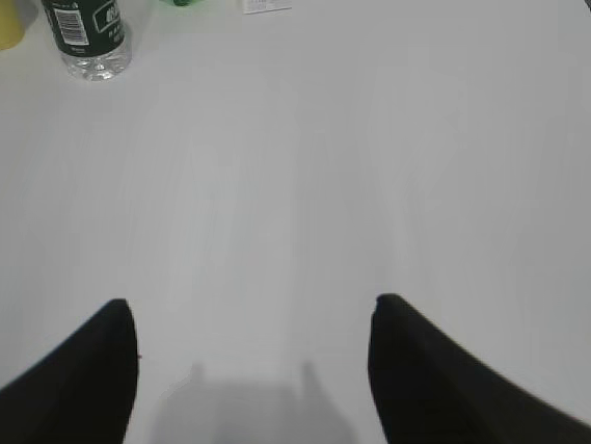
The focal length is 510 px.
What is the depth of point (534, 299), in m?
0.293
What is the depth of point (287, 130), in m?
0.376
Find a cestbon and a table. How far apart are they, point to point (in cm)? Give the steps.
Cestbon: pixel (90, 35), depth: about 37.7 cm
Table: pixel (269, 188), depth: about 34.7 cm
Gap across the image: about 17.4 cm
Depth gap = 37.7 - 34.7 = 3.0 cm
Distance = sqrt(gap across the image^2 + depth gap^2) = sqrt(17.4^2 + 3.0^2) = 17.7 cm
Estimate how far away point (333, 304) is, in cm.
29.8
